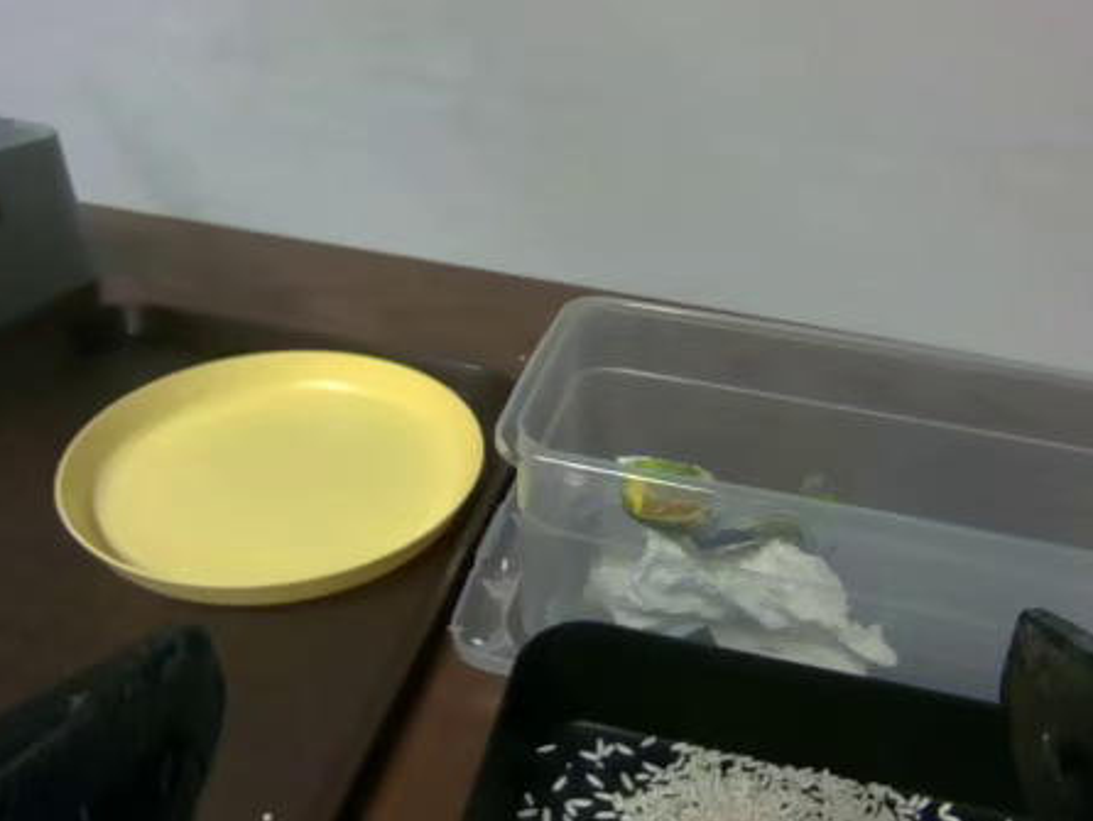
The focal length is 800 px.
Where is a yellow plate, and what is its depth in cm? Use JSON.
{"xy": [268, 476], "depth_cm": 37.8}
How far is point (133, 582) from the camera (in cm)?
31.2
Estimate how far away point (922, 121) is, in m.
0.515
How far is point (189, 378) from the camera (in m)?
0.420
